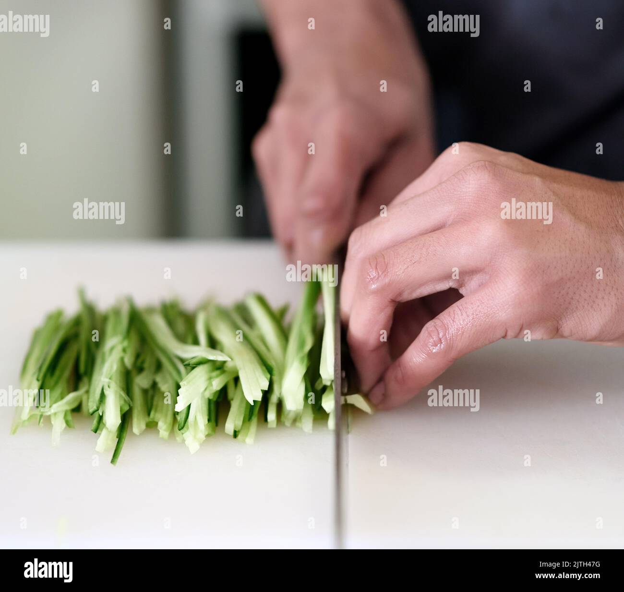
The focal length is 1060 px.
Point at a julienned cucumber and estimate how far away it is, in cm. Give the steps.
Pixel: (183, 369)
Endpoints: (21, 379), (333, 359)
Span in pixels = √((333 − 21)² + (379 − 359)²) = 313 px
Physical span ≈ 15.5 cm
Distance = focal length × physical span / span in pixels = 1060 × 15.5 / 313 = 52.5 cm
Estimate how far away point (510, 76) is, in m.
0.765
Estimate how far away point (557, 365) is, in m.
0.569
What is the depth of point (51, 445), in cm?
49.9
